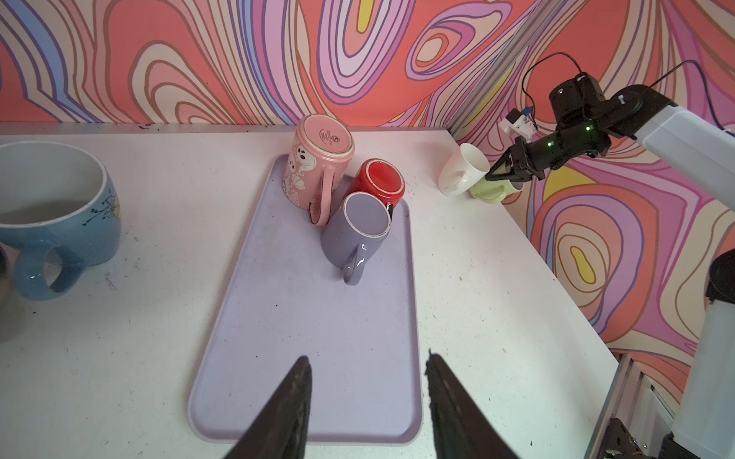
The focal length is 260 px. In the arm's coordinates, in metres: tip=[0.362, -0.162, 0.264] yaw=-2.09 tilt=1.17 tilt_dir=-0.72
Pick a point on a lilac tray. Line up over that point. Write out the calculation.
Lilac tray: pixel (292, 313)
Spot straight below the gripper: (268, 416)
Offset right in the image ≈ 0.006 m
Offset up in the image ≈ 0.104 m
Image right, in the arm's axes = (cos(yaw), sin(yaw)) = (cos(-2.09), sin(-2.09)) = (-0.496, -0.868)
Image up, in the arm's axes = (-sin(yaw), cos(yaw)) = (0.868, -0.496)
Move = offset right * image right + offset up * image up = 0.006 * (-0.496, -0.868) + 0.104 * (0.868, -0.496) = (0.087, -0.057) m
Target = tip + move = (0.362, -0.162) + (0.087, -0.057) = (0.449, -0.219) m
Distance to move = sqrt(0.087^2 + (-0.057)^2) = 0.104 m
Lined up before the move (within 0.02 m)? 0.104 >= 0.02, so no
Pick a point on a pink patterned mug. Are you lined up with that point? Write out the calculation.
Pink patterned mug: pixel (322, 147)
Spot straight below the gripper: (268, 416)
Offset right in the image ≈ -0.008 m, ignoring height (the point only appears right of the landing spot because of the viewpoint)
Offset up in the image ≈ 0.274 m
Image right, in the arm's axes = (cos(yaw), sin(yaw)) = (cos(-2.09), sin(-2.09)) = (-0.496, -0.868)
Image up, in the arm's axes = (-sin(yaw), cos(yaw)) = (0.868, -0.496)
Move = offset right * image right + offset up * image up = -0.008 * (-0.496, -0.868) + 0.274 * (0.868, -0.496) = (0.242, -0.129) m
Target = tip + move = (0.362, -0.162) + (0.242, -0.129) = (0.604, -0.291) m
Distance to move = sqrt(0.242^2 + (-0.129)^2) = 0.274 m
Lined up (within 0.02 m)? 0.274 >= 0.02, so no
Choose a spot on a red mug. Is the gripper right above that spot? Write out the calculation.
Red mug: pixel (379, 179)
Spot straight below the gripper: (268, 416)
Offset right in the image ≈ 0.094 m
Offset up in the image ≈ 0.292 m
Image right, in the arm's axes = (cos(yaw), sin(yaw)) = (cos(-2.09), sin(-2.09)) = (-0.496, -0.868)
Image up, in the arm's axes = (-sin(yaw), cos(yaw)) = (0.868, -0.496)
Move = offset right * image right + offset up * image up = 0.094 * (-0.496, -0.868) + 0.292 * (0.868, -0.496) = (0.207, -0.226) m
Target = tip + move = (0.362, -0.162) + (0.207, -0.226) = (0.569, -0.388) m
Distance to move = sqrt(0.207^2 + (-0.226)^2) = 0.306 m
Lined up (within 0.02 m)? 0.306 >= 0.02, so no
